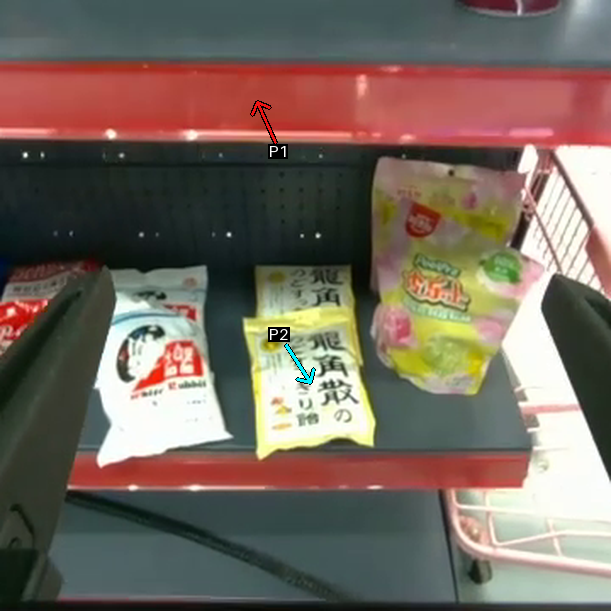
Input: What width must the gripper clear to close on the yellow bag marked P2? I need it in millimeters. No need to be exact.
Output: The span of the yellow bag marked P2 from edge to edge is 118 mm.
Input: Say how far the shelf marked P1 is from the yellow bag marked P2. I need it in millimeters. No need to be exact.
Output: Between the shelf marked P1 and the yellow bag marked P2, the distance is 373 mm.
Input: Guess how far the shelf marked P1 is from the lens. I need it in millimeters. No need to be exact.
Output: Seen from the camera, the shelf marked P1 lies at a depth of 301 mm.
